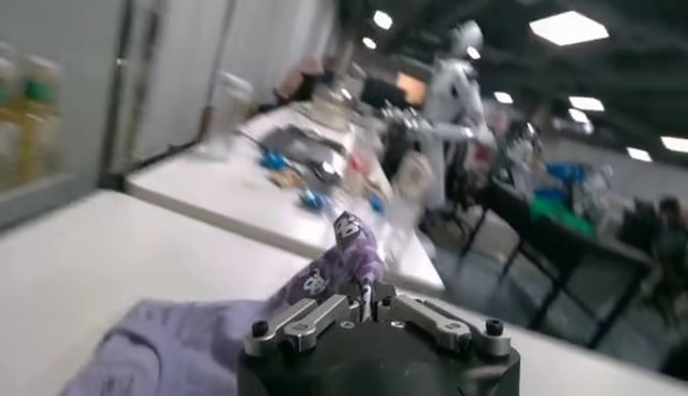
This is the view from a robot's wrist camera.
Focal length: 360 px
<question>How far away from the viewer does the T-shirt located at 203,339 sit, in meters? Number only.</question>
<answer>0.323</answer>
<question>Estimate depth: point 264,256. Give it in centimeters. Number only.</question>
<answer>52.8</answer>
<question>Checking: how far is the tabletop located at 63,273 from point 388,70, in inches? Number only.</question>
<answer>238.7</answer>
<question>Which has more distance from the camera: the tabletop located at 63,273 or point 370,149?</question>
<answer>point 370,149</answer>
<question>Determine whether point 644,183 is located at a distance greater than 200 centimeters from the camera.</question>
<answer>Yes.</answer>
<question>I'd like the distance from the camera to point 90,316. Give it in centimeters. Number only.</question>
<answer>32.3</answer>
